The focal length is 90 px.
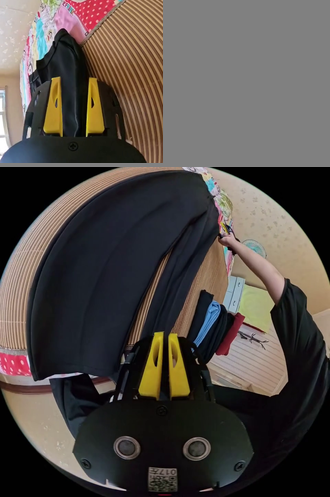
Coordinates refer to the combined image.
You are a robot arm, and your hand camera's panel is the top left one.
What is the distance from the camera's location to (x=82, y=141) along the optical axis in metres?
0.047

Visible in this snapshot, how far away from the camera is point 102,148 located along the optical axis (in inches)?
1.74

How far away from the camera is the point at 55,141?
4.6 cm

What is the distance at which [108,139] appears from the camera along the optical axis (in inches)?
1.95

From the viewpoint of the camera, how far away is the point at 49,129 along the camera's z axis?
0.059 meters

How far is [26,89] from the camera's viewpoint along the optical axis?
0.686m

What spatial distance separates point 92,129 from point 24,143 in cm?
5.2

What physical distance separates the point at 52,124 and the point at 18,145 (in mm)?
31

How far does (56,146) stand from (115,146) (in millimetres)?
38

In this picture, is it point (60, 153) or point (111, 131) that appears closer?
point (60, 153)

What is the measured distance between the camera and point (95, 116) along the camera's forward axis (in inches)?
2.82

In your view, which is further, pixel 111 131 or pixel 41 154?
pixel 111 131

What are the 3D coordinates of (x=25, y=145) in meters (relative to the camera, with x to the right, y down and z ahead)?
(-0.035, 0.042, 0.039)

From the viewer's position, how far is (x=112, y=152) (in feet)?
0.137

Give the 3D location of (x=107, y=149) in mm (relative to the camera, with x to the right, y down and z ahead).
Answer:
(17, 43, 44)
